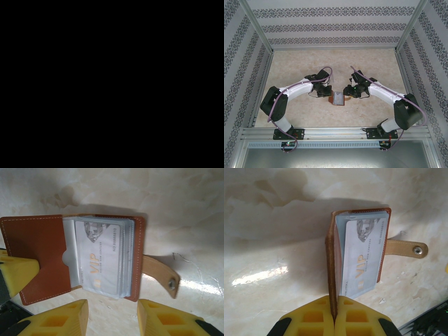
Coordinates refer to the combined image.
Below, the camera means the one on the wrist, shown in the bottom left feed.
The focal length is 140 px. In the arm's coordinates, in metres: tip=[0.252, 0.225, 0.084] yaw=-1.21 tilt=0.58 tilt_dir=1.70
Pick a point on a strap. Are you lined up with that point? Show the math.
Strap: pixel (159, 273)
Going straight down, the gripper lands at: (148, 267)
Offset right in the picture ~ 0.014 m
Offset up in the picture ~ -0.001 m
Picture right, in the arm's axes = (cos(yaw), sin(yaw)) = (cos(-1.21), sin(-1.21)) = (0.353, -0.936)
Picture up, in the arm's axes = (-sin(yaw), cos(yaw)) = (0.936, 0.353)
Move = offset right * picture right + offset up * picture up = 0.014 * (0.353, -0.936) + (-0.001) * (0.936, 0.353) = (0.004, -0.013) m
New position = tip + move = (0.252, 0.225) + (0.004, -0.013) = (0.256, 0.212) m
Distance to move = sqrt(0.004**2 + (-0.013)**2) = 0.014 m
Lined up (within 0.02 m)? 0.014 < 0.02, so yes
